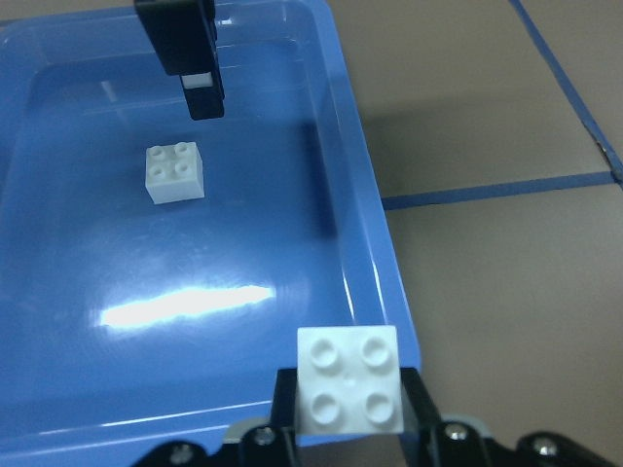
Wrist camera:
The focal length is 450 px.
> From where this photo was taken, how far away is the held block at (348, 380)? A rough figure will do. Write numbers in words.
Fourteen centimetres.
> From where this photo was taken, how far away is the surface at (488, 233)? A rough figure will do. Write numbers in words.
Twenty-eight centimetres.
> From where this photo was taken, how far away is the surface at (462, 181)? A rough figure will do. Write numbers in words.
Thirty centimetres.
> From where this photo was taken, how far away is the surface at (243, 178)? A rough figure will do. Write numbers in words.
Thirty centimetres.
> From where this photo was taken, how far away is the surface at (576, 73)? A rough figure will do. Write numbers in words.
Thirty-five centimetres.
